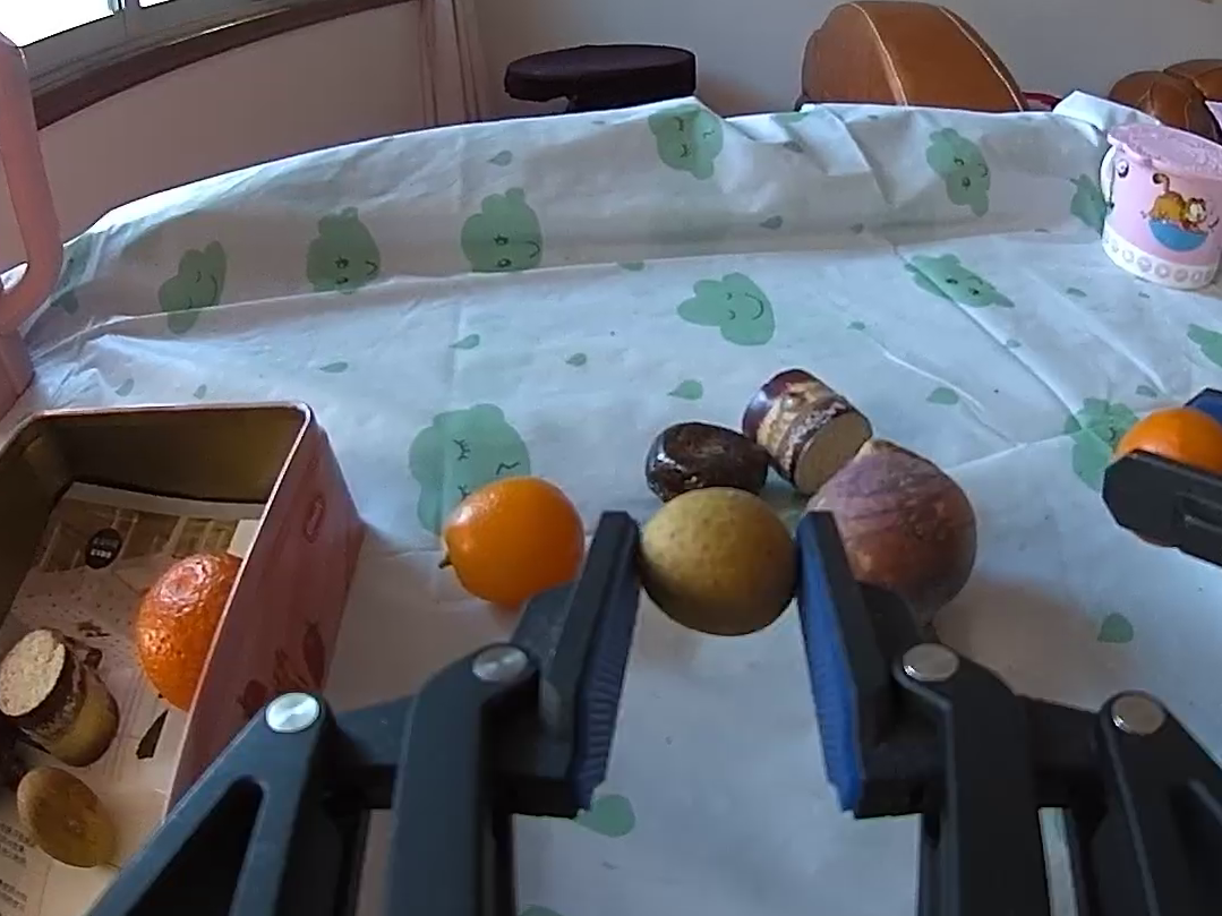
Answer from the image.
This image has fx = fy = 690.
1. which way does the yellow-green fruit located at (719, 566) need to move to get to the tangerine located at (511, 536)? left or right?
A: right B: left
B
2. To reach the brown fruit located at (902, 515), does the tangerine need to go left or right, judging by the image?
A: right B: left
A
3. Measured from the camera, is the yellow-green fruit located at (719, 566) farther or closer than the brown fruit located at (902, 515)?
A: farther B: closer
B
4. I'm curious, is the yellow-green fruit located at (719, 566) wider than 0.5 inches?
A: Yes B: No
A
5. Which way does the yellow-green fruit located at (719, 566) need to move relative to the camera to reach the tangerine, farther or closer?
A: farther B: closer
A
